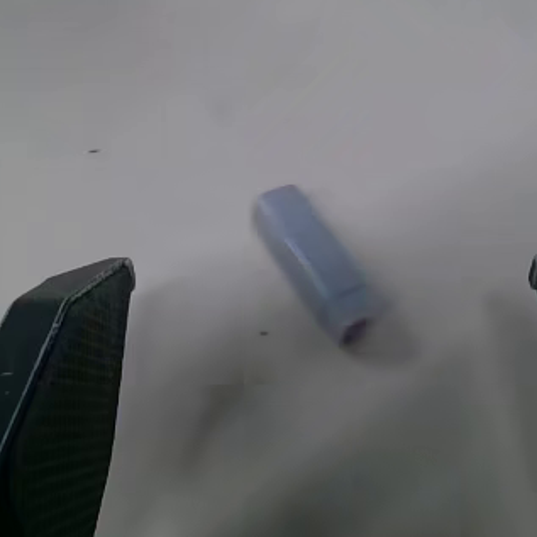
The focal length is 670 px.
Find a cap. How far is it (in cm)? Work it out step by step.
Position in the image: (315, 268)
Edges: (289, 282), (341, 242)
Span in the image = sqrt((341 - 289)^2 + (282 - 242)^2) = 66 px
Physical span: about 1.2 cm
Depth = focal length * physical span / span in the image = 670 * 1.2 / 66 = 12.2 cm
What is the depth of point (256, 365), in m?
0.116
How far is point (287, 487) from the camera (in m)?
0.102
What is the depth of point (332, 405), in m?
0.111
